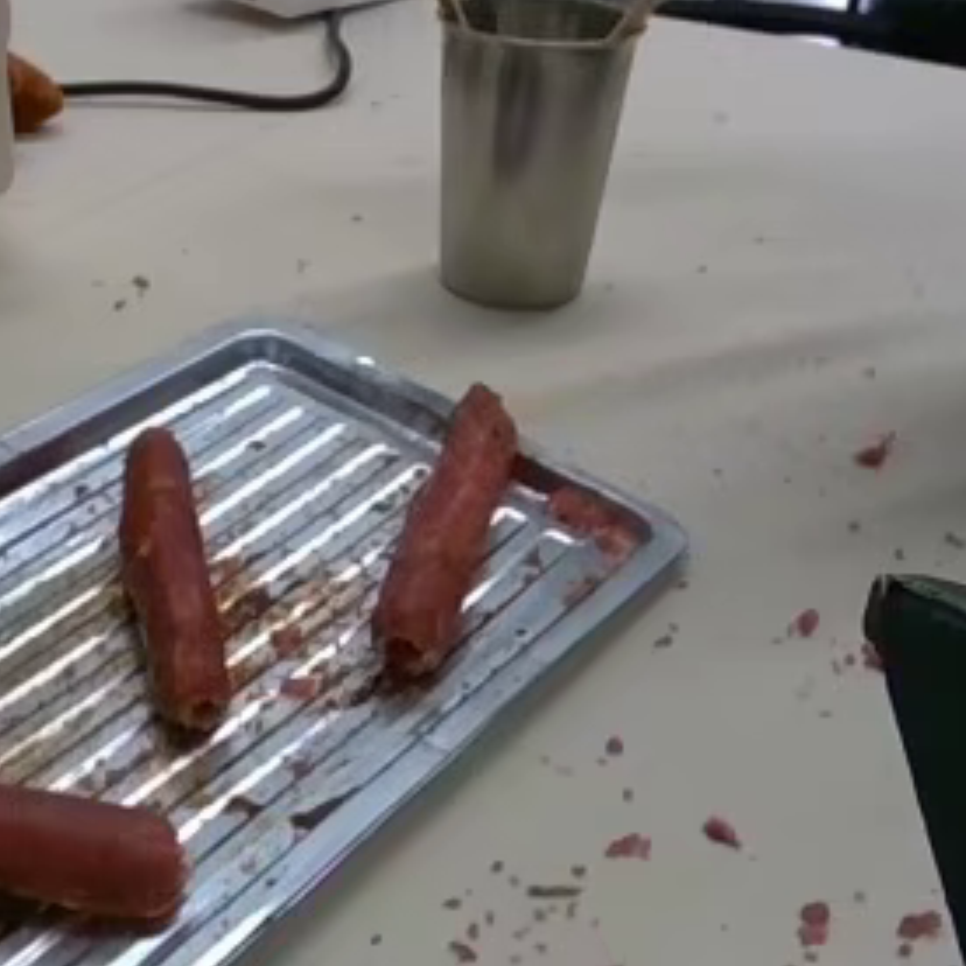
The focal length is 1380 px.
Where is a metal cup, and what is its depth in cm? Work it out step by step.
Position in the image: (530, 71)
Edge pixels: (442, 150), (610, 150)
Size in the image = 610 - 442 = 168 px
Real size ≈ 5.4 cm
Distance = focal length · real size / size in the image = 1380 · 5.4 / 168 = 44.4 cm
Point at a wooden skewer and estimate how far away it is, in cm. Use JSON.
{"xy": [631, 26], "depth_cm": 40.6}
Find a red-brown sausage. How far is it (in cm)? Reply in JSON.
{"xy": [442, 540], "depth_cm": 30.0}
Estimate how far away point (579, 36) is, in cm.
43.0
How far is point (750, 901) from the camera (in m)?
0.240
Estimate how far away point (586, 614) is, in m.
0.294
